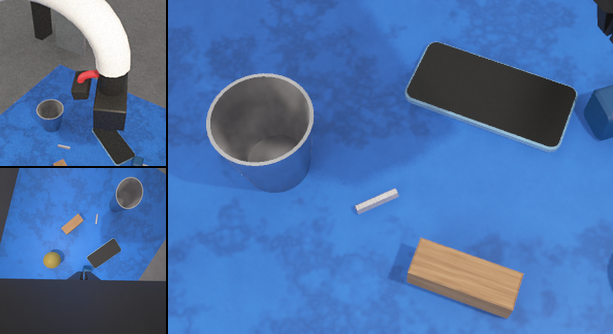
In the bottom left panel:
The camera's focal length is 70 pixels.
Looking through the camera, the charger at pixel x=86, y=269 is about 30.5 cm away.
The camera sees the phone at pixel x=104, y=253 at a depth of 32.8 cm.
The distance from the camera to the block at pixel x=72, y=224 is 27.4 cm.
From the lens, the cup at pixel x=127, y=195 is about 26.5 cm away.
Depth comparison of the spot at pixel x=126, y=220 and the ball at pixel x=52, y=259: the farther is the spot at pixel x=126, y=220.
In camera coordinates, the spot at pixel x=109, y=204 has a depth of 28.7 cm.
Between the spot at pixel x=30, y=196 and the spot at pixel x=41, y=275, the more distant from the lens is the spot at pixel x=41, y=275.
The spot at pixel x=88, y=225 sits 30.7 cm from the camera.
